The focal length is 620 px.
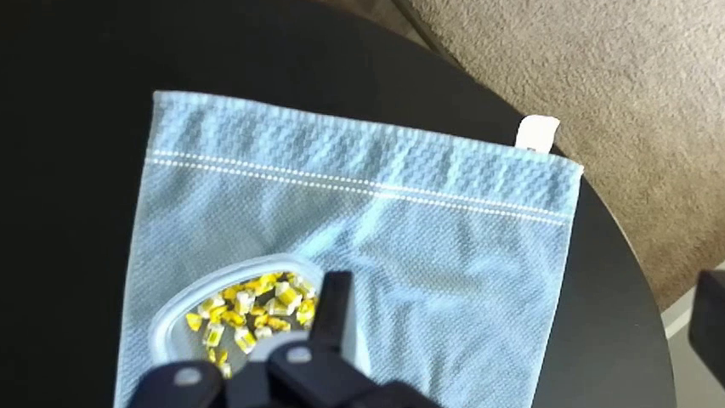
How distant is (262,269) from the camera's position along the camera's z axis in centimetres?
57.4

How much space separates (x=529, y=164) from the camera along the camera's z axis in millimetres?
596

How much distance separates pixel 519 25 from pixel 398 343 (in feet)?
3.330

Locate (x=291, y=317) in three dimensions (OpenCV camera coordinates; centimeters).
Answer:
(-6.6, 10.7, 59.0)

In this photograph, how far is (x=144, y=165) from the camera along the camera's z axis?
0.579 m

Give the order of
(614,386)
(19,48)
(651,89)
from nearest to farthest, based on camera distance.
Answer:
1. (19,48)
2. (614,386)
3. (651,89)

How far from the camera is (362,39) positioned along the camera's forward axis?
583mm

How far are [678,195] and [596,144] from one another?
255mm

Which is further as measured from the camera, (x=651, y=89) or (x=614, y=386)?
(x=651, y=89)

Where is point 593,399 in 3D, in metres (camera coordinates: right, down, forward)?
(0.248, 0.209, 0.642)

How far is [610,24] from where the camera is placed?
55.76 inches

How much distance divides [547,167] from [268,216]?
27.2 centimetres

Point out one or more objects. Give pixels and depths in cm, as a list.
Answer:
- bowl (192, 295): 56.1 cm

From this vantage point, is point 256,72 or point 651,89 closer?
point 256,72

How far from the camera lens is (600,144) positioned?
4.767 feet

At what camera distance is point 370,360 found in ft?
1.989

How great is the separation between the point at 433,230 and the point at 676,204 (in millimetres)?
1132

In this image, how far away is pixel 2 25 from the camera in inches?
22.02
